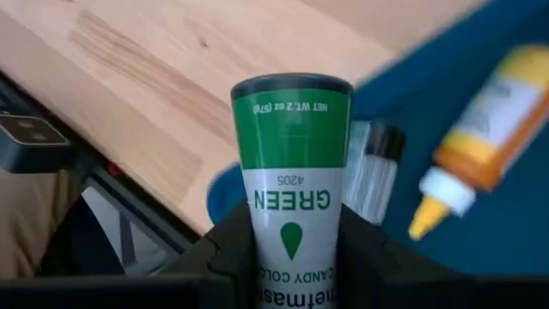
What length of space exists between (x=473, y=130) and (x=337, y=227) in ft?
0.463

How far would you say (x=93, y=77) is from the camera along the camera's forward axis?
281 mm

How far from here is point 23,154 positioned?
0.749ft

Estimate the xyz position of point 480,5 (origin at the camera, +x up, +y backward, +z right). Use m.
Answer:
(0.095, -0.207, 0.131)

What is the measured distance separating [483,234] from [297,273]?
18.7 cm

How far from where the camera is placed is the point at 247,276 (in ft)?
0.232

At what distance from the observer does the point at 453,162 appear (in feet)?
0.593

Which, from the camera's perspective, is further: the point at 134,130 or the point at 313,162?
the point at 134,130

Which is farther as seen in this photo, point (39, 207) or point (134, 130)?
point (39, 207)

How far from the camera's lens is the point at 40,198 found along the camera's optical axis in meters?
0.540

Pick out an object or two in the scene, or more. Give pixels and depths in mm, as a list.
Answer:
- blue bin [498,227]: 207 mm
- green candy-colour bottle [291,178]: 75 mm
- yellow bottle [478,148]: 177 mm

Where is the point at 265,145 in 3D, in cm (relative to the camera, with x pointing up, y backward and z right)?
(0.2, -7.6, -0.2)

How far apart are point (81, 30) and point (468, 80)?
0.320 m

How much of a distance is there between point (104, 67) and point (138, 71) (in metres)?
0.036

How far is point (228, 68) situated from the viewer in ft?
0.820

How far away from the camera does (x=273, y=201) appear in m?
0.076

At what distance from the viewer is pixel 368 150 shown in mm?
177

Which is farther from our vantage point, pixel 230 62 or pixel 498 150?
pixel 230 62
